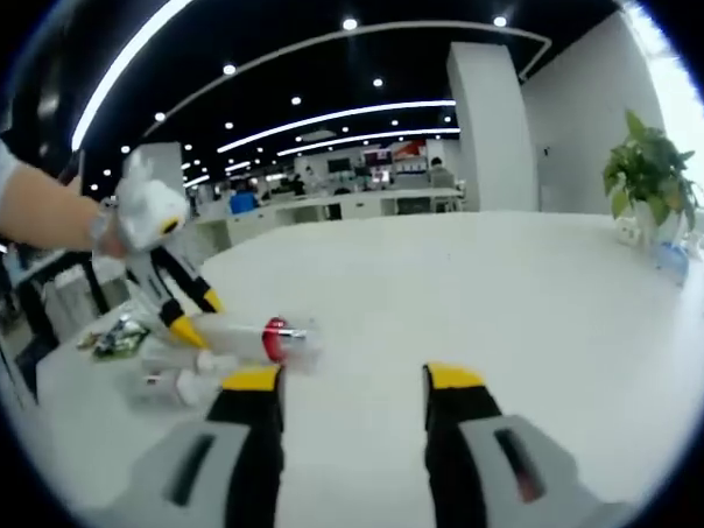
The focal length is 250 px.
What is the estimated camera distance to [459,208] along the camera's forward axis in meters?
2.540

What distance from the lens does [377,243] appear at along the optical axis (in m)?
0.614

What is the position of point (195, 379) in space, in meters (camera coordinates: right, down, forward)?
(-0.135, 0.100, 0.161)

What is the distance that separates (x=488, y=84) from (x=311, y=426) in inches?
113.56

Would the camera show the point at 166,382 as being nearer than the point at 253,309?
Yes

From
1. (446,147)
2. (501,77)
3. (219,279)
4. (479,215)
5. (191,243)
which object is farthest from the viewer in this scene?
(446,147)

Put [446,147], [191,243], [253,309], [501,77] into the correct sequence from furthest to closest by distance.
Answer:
[446,147] > [191,243] > [501,77] > [253,309]

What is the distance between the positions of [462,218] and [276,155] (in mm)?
5280

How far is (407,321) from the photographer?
268 millimetres

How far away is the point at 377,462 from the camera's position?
115mm

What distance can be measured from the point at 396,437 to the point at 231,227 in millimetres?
3115

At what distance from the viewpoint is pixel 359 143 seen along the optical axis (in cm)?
493.5

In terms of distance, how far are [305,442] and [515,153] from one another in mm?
2759

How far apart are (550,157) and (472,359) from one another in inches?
128.35

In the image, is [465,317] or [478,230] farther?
[478,230]

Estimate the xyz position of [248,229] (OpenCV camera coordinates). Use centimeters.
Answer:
(-123.8, -41.6, 272.9)

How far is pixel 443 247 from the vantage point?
0.510m

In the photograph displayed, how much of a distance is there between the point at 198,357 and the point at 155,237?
12.5 centimetres

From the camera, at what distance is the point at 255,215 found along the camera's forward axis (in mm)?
2643

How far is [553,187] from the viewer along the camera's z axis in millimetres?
2110

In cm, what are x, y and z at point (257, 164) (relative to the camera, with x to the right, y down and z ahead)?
(-220.7, -229.0, 503.1)

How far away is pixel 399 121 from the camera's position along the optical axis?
181.47 inches

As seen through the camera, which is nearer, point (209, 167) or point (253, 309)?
point (253, 309)
